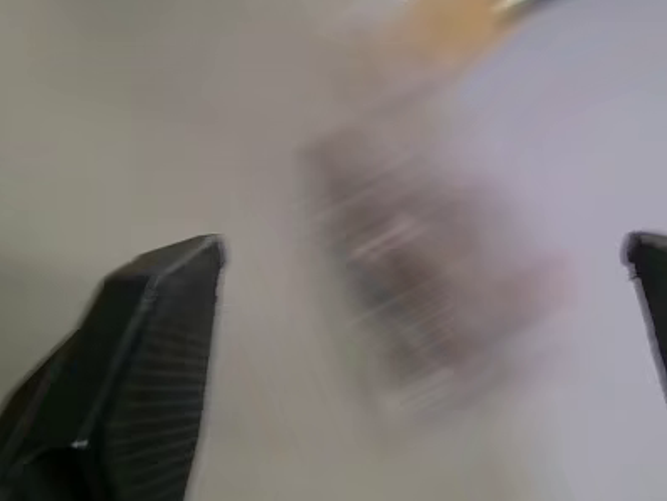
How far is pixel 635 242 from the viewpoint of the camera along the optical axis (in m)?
0.099

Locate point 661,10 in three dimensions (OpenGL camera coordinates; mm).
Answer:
(401, 293, -789)

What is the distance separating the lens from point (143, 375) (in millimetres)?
69

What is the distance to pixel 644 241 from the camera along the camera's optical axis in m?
0.096

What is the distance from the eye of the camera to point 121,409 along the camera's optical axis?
0.064m

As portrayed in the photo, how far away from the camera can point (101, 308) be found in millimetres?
72

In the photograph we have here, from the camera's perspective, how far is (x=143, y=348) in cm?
6.9

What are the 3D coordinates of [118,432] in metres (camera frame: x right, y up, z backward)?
(-0.020, -0.017, -0.063)

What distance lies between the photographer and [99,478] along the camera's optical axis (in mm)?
61

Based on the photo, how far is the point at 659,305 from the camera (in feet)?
0.299

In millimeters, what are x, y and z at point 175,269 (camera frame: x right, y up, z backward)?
(-19, -2, -80)

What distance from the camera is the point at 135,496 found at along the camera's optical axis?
0.218ft
